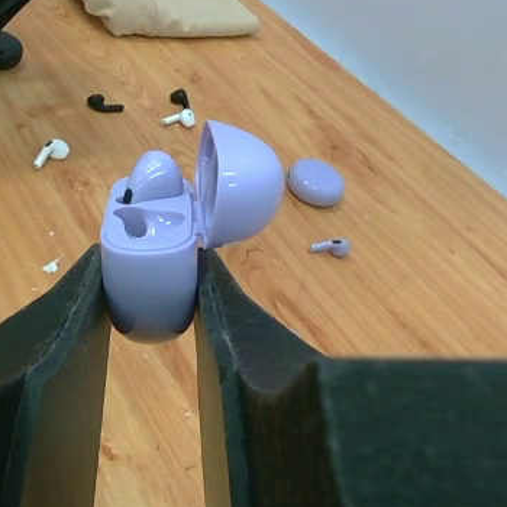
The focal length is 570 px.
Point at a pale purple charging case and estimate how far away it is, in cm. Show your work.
Pixel: (151, 236)
Edge pixels: (108, 310), (246, 133)
Size in the image = √((246 − 108)² + (310 − 133)²) = 224 px
Physical size ≈ 4.8 cm
Distance = focal length × physical size / size in the image = 570 × 4.8 / 224 = 12.2 cm
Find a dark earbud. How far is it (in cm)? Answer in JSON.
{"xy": [97, 102], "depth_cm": 49.0}
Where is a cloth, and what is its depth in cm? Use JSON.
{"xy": [171, 0], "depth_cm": 65.2}
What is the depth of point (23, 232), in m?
0.364
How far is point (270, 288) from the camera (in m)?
0.389
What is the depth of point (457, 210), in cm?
53.9
